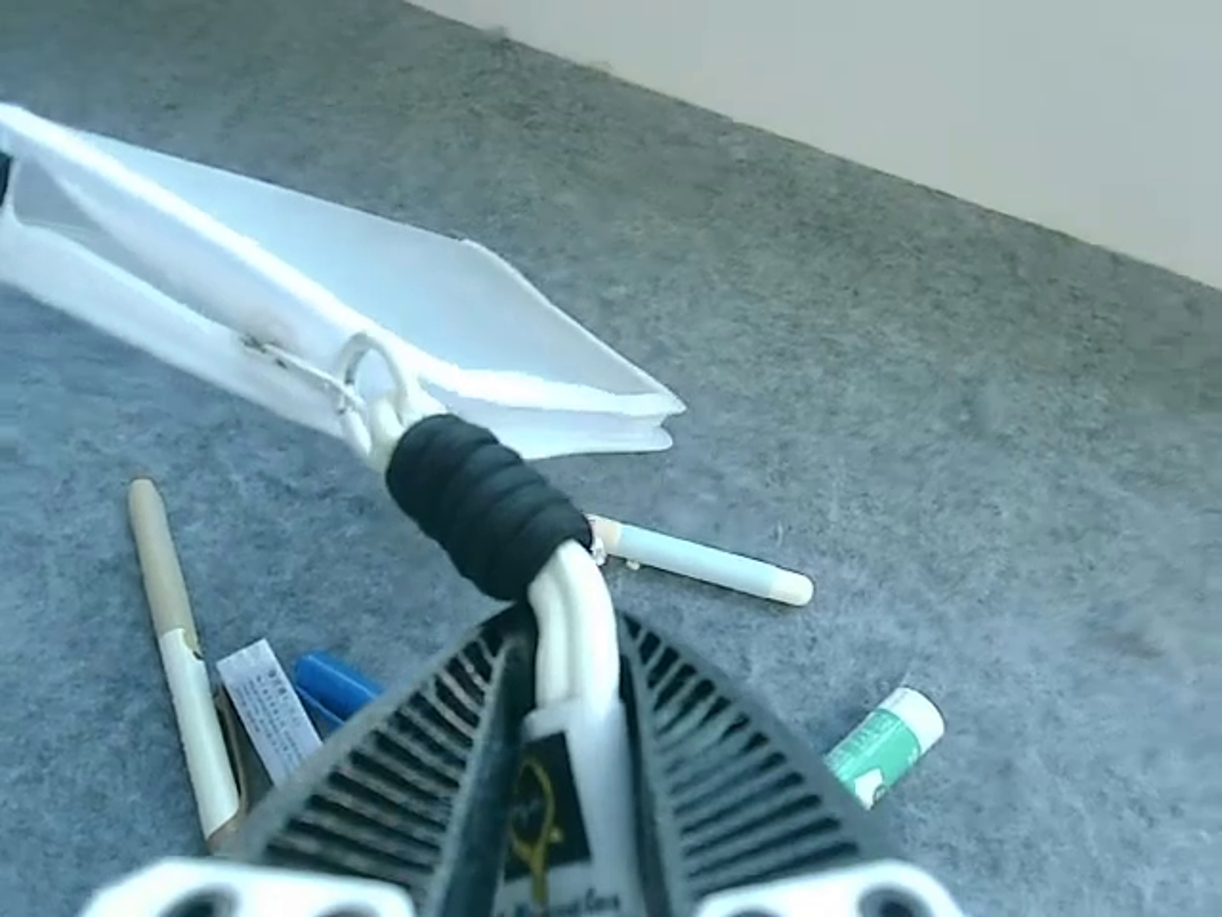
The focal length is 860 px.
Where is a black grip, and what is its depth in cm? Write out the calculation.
Pixel: (487, 505)
Opposite edges: (442, 547), (525, 463)
Size in pixels = sqrt((525 - 442)**2 + (547 - 463)**2) = 118 px
Real size ~ 1.7 cm
Distance from the camera = focal length * real size / size in pixels = 860 * 1.7 / 118 = 12.4 cm
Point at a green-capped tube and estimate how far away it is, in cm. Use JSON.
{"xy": [884, 747], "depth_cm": 26.6}
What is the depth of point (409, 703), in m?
0.10
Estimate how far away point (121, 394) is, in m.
0.33
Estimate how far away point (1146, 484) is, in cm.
37.1
